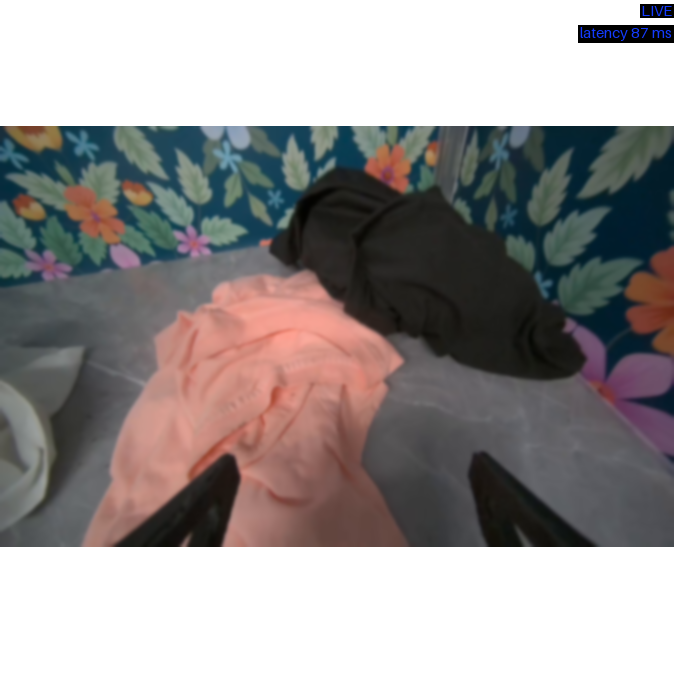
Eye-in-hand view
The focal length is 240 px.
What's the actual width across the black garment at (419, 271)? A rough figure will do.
roughly 119 millimeters
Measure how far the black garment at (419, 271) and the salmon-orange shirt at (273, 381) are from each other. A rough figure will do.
roughly 144 millimeters
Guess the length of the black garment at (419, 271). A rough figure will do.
roughly 277 millimeters
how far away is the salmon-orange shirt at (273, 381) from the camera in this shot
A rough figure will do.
roughly 196 millimeters
